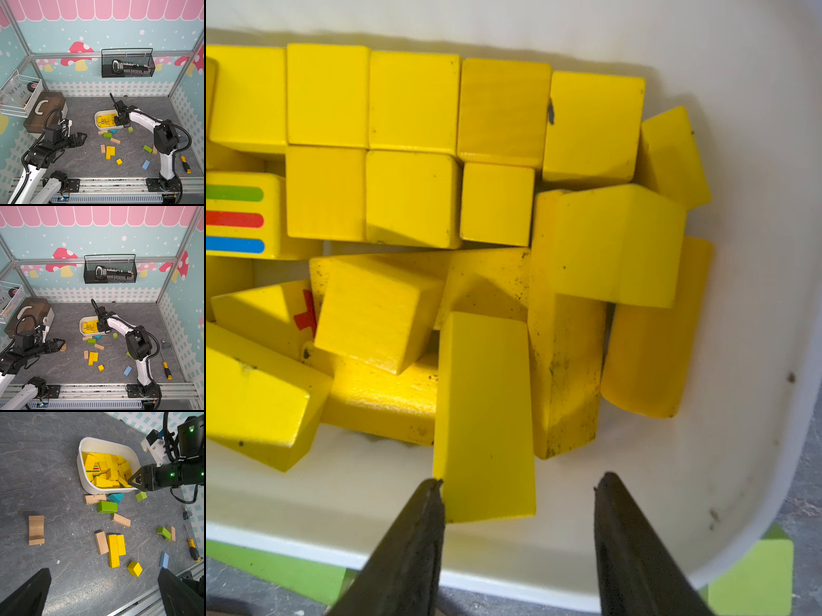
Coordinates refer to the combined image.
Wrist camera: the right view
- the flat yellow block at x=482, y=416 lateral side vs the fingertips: left
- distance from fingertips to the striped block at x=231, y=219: 5.3 inches
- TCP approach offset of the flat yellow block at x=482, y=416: 0.8 inches
